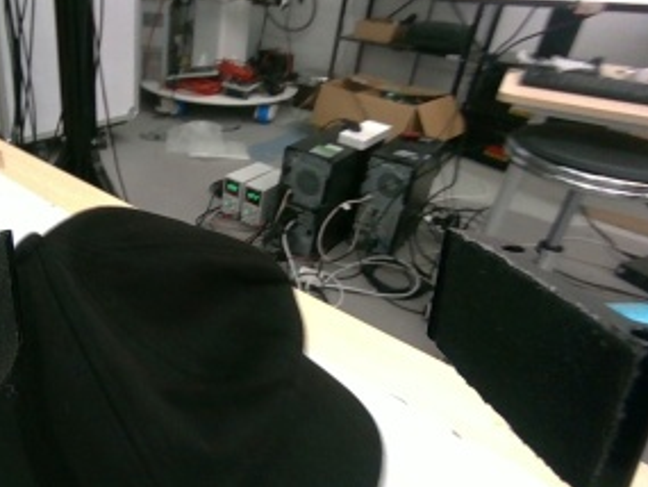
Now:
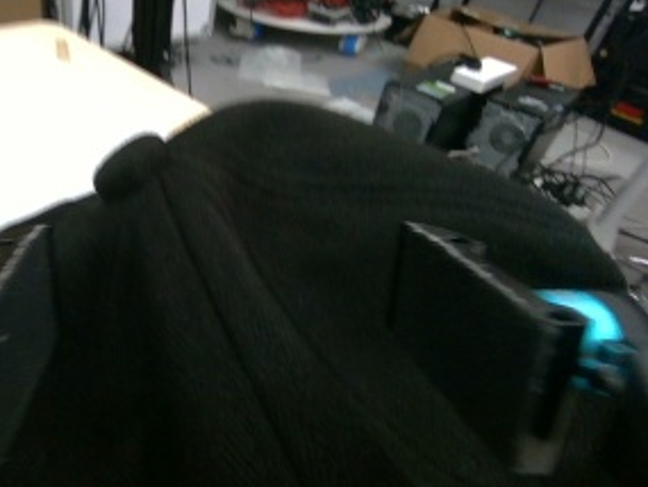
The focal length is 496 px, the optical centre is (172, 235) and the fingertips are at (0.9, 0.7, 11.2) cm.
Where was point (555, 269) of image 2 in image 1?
[244, 277]
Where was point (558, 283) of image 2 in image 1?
[244, 284]
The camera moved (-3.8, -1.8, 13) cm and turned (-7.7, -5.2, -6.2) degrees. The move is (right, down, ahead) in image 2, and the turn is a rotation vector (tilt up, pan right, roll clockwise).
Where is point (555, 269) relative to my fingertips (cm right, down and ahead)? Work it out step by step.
In image 1: (244, 277)
Lens distortion: small
With the camera's turn undone = (244, 277) rotated by (7.7, 5.2, 6.2) degrees = (289, 221)
Parallax in x = 289 - 555 = -266 px
Pixels from centre = 289 - 172 = 117 px
Depth = (focal length · move right - pixels from centre · move ahead) / parallax = (496 · (-3.8) - 117 · 13) / (-266) = (-1884.8 - 1521) / (-266) = -3405.8 / (-266) = 12.8 cm
Right of the camera = (x - centre x) · depth / focal length = (555 - 172) · 12.8 / 496 = 9.9 cm
Down from the camera = (y - centre y) · depth / focal length = (269 - 235) · 12.8 / 496 = 0.9 cm
Offset = (right, down, depth) - fingertips = (9.9, 0.9, 12.8) - (0.9, 0.7, 11.2) = (9.0, 0.2, 1.6) cm
Between the fingers? no
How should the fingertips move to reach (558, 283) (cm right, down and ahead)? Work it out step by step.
In image 1: (244, 284)
Lens distortion: small
With the camera's turn undone = (244, 284) rotated by (7.7, 5.2, 6.2) degrees = (288, 228)
Parallax in x = 288 - 558 = -270 px
Pixels from centre = 288 - 172 = 116 px
Depth = (focal length · move right - pixels from centre · move ahead) / parallax = (496 · (-3.8) - 116 · 13) / (-270) = (-1884.8 - 1508) / (-270) = -3392.8 / (-270) = 12.6 cm
Right of the camera = (x - centre x) · depth / focal length = (558 - 172) · 12.6 / 496 = 9.8 cm
Down from the camera = (y - centre y) · depth / focal length = (283 - 235) · 12.6 / 496 = 1.2 cm
Offset = (right, down, depth) - fingertips = (9.8, 1.2, 12.6) - (0.9, 0.7, 11.2) = (8.9, 0.5, 1.4) cm
Between the fingers? no
